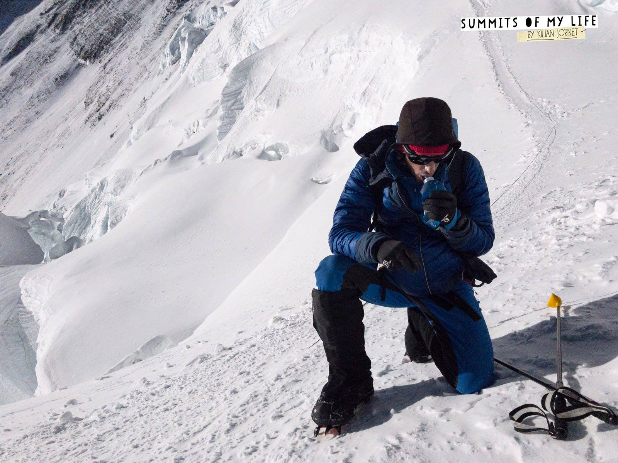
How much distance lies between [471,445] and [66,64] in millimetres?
58827

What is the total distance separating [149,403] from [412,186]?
2.20 metres

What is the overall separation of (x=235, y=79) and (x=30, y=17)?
52968 mm

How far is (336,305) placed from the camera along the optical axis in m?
1.75

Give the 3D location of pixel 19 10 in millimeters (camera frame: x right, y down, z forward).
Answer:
(-35833, -27371, 58281)

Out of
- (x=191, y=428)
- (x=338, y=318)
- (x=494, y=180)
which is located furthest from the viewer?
(x=494, y=180)

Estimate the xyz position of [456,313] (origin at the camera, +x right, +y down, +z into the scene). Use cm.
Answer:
(60, 33, 191)

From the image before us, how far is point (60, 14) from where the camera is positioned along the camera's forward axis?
52.5 metres

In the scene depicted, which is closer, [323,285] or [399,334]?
[323,285]

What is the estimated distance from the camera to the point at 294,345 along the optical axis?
320 cm

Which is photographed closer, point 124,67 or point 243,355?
point 243,355

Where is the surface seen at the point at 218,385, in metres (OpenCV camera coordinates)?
(-0.56, 0.95, 2.92)

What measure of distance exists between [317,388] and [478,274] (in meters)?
0.96

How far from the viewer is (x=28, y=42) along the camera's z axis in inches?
2119

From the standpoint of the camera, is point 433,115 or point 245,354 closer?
point 433,115

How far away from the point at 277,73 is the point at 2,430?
13628mm

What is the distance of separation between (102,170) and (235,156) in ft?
46.8

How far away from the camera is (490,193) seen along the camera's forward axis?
486cm

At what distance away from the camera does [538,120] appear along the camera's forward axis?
6.44 meters

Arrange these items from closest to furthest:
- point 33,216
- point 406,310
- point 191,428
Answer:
point 191,428, point 406,310, point 33,216

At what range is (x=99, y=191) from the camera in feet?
71.8

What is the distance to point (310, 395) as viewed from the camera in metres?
2.24

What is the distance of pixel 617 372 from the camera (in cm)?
157
